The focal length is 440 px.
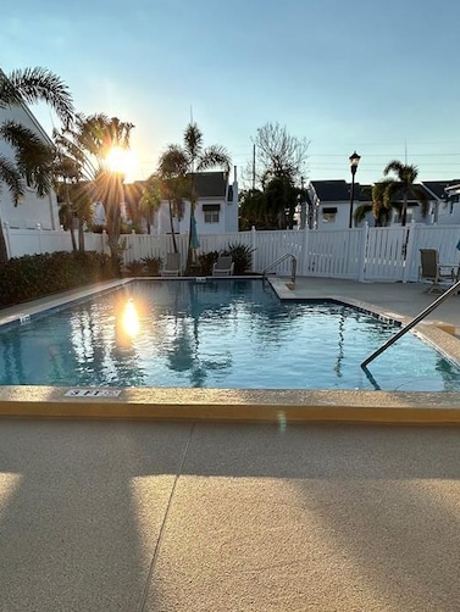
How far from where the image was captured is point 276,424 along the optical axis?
3427 millimetres

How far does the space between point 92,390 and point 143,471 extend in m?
1.34

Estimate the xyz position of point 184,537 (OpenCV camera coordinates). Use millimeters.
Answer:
(-231, 1186, 2086)

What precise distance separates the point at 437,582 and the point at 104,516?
1.67 m

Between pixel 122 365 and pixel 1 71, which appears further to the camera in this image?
pixel 1 71

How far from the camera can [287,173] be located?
125ft

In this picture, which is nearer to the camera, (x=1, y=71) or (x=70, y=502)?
(x=70, y=502)

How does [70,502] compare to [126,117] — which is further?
[126,117]

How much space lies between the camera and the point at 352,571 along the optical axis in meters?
1.87

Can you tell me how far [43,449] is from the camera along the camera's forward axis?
9.90 feet

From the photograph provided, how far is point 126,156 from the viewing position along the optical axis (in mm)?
18405

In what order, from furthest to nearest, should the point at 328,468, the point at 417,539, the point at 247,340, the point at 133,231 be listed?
1. the point at 133,231
2. the point at 247,340
3. the point at 328,468
4. the point at 417,539

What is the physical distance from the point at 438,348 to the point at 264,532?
433 cm

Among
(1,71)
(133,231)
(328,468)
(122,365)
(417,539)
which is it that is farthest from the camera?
(133,231)

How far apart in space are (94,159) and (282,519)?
56.7ft

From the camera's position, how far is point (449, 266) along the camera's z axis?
38.8 feet

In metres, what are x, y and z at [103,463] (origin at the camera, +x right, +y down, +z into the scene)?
(-0.86, 1.08, 2.81)

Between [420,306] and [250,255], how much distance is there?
961cm

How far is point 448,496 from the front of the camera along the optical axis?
8.15 feet

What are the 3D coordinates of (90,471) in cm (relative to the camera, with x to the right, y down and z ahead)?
(-92, 109, 272)

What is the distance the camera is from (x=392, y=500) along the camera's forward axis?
244 centimetres

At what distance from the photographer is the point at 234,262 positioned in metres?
18.3

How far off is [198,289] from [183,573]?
1316cm
